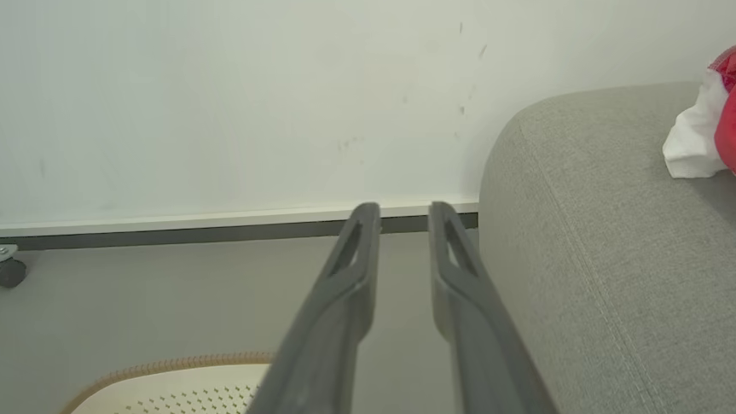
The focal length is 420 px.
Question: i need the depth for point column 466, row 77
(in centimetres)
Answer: 62.0 cm

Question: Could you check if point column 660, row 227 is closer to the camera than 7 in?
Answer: no

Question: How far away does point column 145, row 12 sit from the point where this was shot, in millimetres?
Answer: 628 mm

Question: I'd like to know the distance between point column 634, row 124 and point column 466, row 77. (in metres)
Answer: 0.288 m

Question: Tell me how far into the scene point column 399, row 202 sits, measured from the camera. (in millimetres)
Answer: 776 mm

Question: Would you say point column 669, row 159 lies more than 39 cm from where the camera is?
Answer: no

